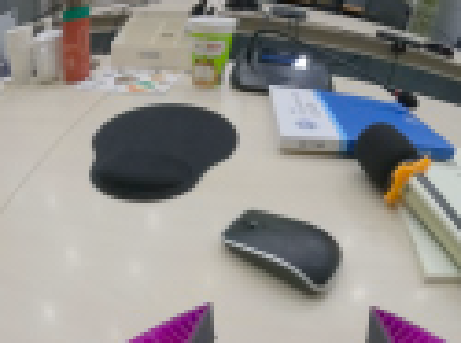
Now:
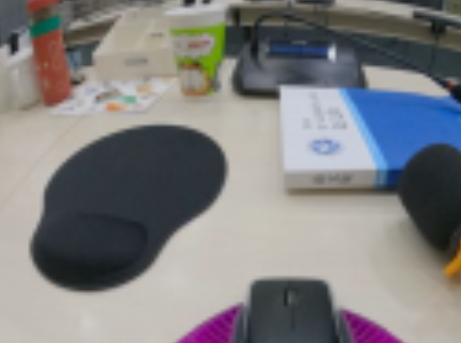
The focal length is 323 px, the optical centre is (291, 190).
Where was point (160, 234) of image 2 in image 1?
[199, 168]
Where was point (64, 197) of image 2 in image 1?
[115, 144]
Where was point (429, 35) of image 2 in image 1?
[390, 53]
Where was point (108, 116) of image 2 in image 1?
[132, 94]
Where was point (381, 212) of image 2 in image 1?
[344, 167]
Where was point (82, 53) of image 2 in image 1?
hidden
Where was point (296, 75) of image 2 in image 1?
[281, 78]
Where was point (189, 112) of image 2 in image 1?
[200, 97]
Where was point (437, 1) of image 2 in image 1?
[401, 21]
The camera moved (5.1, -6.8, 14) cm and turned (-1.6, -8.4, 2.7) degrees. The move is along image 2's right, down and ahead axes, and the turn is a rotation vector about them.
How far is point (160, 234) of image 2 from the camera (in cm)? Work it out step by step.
Match in image 1: (199, 168)
Lens distortion: too large to triangulate
Estimated depth ~ 24.7 cm
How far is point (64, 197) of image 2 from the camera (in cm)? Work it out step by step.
Match in image 1: (115, 144)
Lens distortion: too large to triangulate
Estimated depth ~ 27.2 cm
